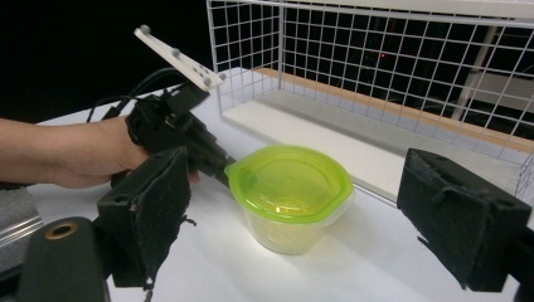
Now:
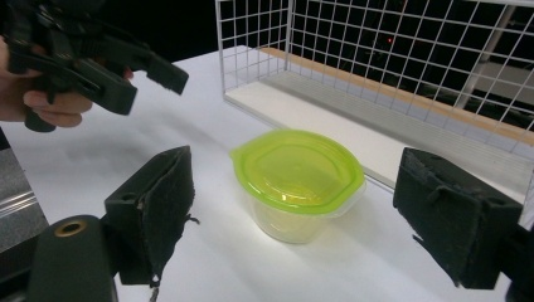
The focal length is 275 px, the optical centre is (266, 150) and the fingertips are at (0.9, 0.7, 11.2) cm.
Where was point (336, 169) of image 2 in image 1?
[327, 180]
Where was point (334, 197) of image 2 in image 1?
[324, 207]
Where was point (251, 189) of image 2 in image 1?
[247, 204]
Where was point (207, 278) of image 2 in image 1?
[204, 290]
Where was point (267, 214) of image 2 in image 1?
[264, 227]
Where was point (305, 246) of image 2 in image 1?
[301, 256]
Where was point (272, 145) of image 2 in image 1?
[266, 160]
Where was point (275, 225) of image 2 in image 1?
[272, 238]
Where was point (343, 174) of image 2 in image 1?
[333, 184]
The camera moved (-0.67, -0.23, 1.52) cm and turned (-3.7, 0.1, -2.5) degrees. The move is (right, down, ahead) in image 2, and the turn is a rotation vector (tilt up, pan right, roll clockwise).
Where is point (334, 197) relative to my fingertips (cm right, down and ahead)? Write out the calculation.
Same point in image 1: (324, 207)
Lens distortion: small
Without the rotation = (324, 207) rotated by (3.7, -0.1, 2.5) degrees = (321, 191)
Shift in x = 321 − 334 = -13 px
Pixels from centre = 321 − 266 = 55 px
Depth = (focal length × move right − pixels from centre × move ahead) ÷ shift = (275 × (-0.67) − 55 × 1.52) ÷ (-13) = (-184.25 − 83.6) ÷ (-13) = -267.85 ÷ (-13) = 20.6 cm
Right of the camera = (x − centre x) × depth ÷ focal length = (334 − 266) × 20.6 ÷ 275 = 5.1 cm
Down from the camera = (y − centre y) × depth ÷ focal length = (197 − 150) × 20.6 ÷ 275 = 3.5 cm
Offset = (right, down, depth) − fingertips = (5.1, 3.5, 20.6) − (0.9, 0.7, 11.2) = (4.2, 2.8, 9.4) cm
Between the fingers? no
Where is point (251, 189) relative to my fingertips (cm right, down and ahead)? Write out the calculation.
Same point in image 1: (247, 204)
Lens distortion: small
Without the rotation = (247, 204) rotated by (3.7, -0.1, 2.5) degrees = (245, 185)
Shift in x = 245 − 251 = -6 px, too small to triangulate
Depth by eye ≈ 20.7 cm
Right of the camera = (x − centre x) × depth ÷ focal length = (251 − 266) × 20.7 ÷ 275 = -1.1 cm
Down from the camera = (y − centre y) × depth ÷ focal length = (189 − 150) × 20.7 ÷ 275 = 2.9 cm
Offset = (right, down, depth) − fingertips = (-1.1, 2.9, 20.7) − (0.9, 0.7, 11.2) = (-2.0, 2.2, 9.5) cm
Between the fingers? no
